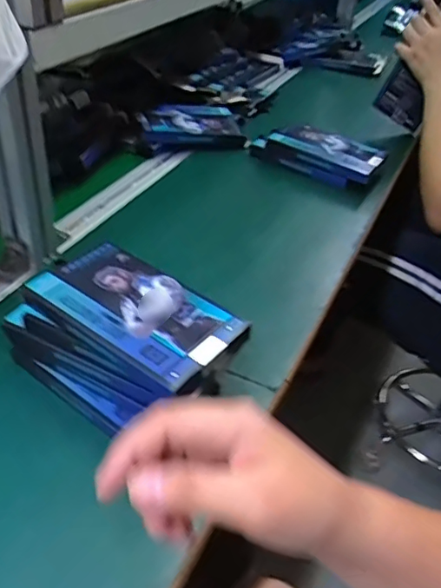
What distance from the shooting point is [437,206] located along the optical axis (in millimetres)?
889

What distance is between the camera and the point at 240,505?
0.832ft

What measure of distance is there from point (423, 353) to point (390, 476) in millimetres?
400

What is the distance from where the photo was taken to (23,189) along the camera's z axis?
56.0 centimetres

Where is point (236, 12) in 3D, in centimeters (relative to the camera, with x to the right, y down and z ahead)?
(3.8, -65.6, 133.5)

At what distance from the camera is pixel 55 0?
460mm

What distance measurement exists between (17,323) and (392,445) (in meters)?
1.036

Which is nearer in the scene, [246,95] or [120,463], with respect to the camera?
[120,463]

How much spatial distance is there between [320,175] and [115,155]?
0.306 m

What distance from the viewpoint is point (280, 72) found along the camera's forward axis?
4.028 feet

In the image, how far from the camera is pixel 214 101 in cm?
98.3

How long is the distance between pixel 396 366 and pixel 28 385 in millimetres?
1089

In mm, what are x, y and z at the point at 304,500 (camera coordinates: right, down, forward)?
(40, 98, 262)

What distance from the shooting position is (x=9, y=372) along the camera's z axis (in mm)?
501

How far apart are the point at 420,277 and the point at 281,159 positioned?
363 mm

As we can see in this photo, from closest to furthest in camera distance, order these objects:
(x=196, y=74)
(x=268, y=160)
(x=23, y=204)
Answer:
1. (x=23, y=204)
2. (x=268, y=160)
3. (x=196, y=74)

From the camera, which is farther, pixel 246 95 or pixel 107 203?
pixel 246 95

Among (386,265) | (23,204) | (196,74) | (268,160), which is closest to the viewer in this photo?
(23,204)

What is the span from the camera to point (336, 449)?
4.512 feet

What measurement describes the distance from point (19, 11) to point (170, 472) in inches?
14.83

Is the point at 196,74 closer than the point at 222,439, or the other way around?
the point at 222,439

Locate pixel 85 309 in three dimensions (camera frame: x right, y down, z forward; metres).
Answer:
(-0.107, 0.012, 0.446)

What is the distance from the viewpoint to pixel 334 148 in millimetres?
866
